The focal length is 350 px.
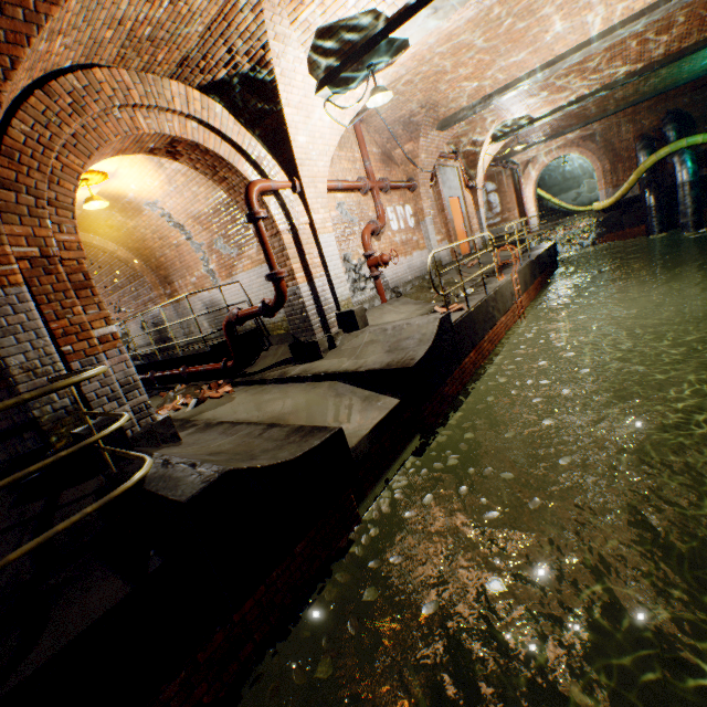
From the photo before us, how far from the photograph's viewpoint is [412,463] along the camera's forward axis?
5.29m

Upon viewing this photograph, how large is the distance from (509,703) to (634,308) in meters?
19.5

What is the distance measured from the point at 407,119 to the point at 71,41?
23.4ft

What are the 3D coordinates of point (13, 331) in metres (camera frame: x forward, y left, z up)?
(3.43, 3.30, 0.21)

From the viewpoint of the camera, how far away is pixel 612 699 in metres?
4.80

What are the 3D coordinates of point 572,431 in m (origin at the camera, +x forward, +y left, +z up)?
(10.16, -6.30, -2.24)

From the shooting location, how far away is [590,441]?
974 cm

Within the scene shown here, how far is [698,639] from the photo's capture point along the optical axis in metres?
5.27

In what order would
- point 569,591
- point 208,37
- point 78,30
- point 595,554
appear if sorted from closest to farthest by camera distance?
1. point 78,30
2. point 208,37
3. point 569,591
4. point 595,554

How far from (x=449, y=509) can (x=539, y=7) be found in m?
8.80

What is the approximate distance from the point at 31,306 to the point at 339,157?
6.64 metres

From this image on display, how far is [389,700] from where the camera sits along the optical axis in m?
4.06

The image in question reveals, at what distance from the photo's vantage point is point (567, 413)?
1094cm

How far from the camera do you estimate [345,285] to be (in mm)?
7418

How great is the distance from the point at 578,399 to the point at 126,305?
633 inches

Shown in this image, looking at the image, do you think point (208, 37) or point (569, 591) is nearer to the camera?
point (208, 37)

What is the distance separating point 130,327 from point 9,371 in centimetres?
1137

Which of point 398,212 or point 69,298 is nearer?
point 69,298

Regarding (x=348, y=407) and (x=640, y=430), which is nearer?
(x=348, y=407)

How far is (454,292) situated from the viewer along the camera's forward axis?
8.93m

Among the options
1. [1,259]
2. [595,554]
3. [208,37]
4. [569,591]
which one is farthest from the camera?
[595,554]

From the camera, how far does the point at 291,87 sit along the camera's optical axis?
543 cm

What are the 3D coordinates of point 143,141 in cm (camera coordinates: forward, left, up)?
(502, 299, 300)
